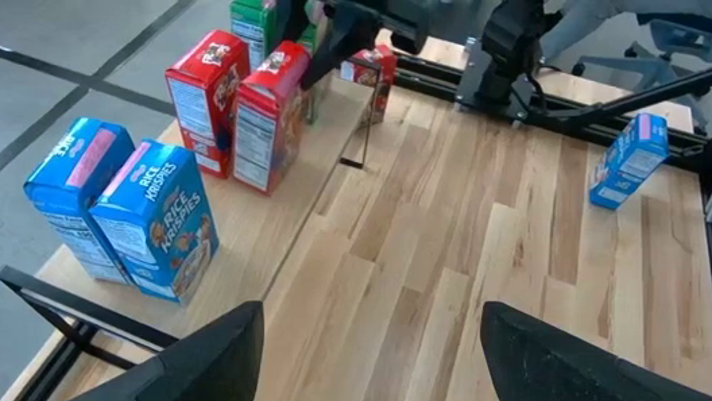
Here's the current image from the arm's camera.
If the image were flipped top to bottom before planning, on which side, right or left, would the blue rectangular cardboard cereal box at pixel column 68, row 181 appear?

left

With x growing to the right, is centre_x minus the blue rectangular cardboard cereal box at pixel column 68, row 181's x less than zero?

no

